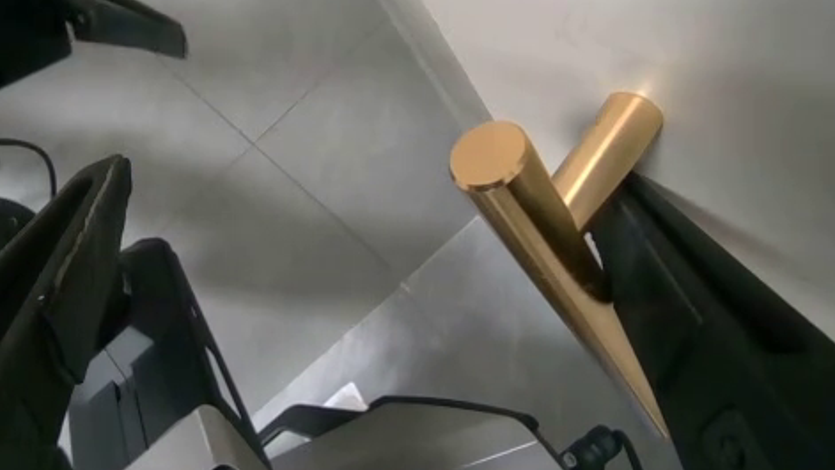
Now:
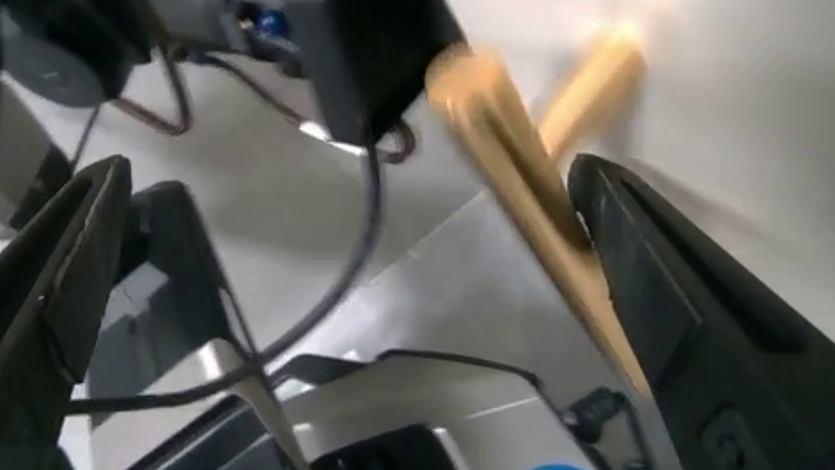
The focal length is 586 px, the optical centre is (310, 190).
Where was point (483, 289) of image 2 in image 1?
[477, 322]
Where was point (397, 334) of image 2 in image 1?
[393, 376]
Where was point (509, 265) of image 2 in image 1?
[502, 295]
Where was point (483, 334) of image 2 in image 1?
[481, 368]
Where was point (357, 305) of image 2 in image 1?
[349, 347]
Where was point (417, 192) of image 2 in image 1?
[404, 227]
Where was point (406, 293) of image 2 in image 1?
[401, 330]
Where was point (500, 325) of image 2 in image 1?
[498, 358]
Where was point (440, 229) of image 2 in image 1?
[430, 262]
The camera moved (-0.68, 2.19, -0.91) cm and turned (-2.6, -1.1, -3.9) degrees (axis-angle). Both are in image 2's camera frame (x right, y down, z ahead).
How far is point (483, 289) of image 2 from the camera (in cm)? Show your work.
In image 1: (477, 322)
Lens distortion: small
With the camera's turn undone = (477, 322) rotated by (2.6, 1.1, 3.9) degrees = (479, 306)
Shift in y = 306 - 289 = 17 px
Pixels from centre = 306 - 190 = 116 px
Depth = (focal length · move down - pixels from centre · move ahead) / shift = (586 · 2.19 - 116 · (-0.91)) / 17 = (1283.34 - (-105.56)) / 17 = 1388.9 / 17 = 81.7 cm
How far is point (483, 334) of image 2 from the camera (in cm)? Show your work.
In image 1: (481, 368)
Lens distortion: small
With the camera's turn undone = (481, 368) rotated by (2.6, 1.1, 3.9) degrees = (479, 352)
Shift in y = 352 - 334 = 18 px
Pixels from centre = 352 - 190 = 162 px
Depth = (focal length · move down - pixels from centre · move ahead) / shift = (586 · 2.19 - 162 · (-0.91)) / 18 = (1283.34 - (-147.42)) / 18 = 1430.76 / 18 = 79.5 cm
